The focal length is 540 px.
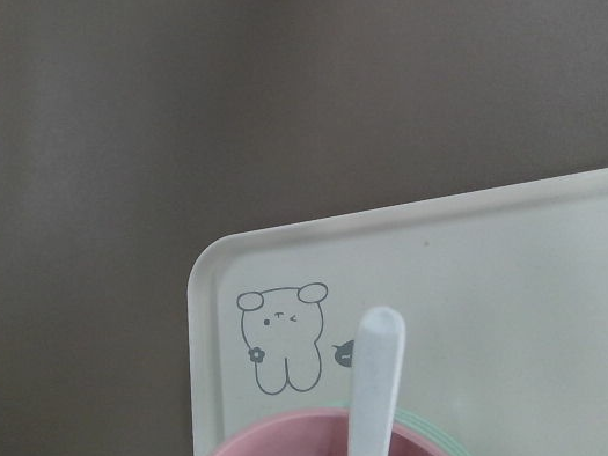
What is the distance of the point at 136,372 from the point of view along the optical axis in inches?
13.90

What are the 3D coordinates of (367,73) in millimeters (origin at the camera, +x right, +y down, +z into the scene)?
(40, -99, 345)

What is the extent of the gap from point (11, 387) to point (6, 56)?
0.925 ft

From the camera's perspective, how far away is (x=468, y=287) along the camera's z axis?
0.973ft

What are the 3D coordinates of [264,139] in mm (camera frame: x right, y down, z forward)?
(-26, -59, 359)

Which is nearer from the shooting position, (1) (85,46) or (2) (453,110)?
(2) (453,110)

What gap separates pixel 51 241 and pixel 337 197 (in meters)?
0.225

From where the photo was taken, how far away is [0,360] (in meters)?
0.392

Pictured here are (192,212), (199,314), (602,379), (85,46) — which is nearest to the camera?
(602,379)

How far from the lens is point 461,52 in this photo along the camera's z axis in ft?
1.077

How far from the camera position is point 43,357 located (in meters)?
0.380

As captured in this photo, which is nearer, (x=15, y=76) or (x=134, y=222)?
(x=134, y=222)

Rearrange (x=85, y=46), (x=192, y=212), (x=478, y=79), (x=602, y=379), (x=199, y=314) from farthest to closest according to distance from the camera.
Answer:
(x=85, y=46), (x=192, y=212), (x=199, y=314), (x=478, y=79), (x=602, y=379)

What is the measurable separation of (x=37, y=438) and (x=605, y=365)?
14.14 inches

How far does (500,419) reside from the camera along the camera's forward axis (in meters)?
0.278

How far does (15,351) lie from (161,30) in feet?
0.872

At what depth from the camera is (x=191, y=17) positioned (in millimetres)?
401

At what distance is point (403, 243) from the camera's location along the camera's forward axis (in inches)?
12.31

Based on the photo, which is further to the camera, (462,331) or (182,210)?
(182,210)

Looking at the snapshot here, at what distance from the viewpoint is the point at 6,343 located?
39.3cm

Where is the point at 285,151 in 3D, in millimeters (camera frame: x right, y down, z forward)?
(-12, -51, 353)

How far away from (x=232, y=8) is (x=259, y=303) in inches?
8.53

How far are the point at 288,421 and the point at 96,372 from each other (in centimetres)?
20.7
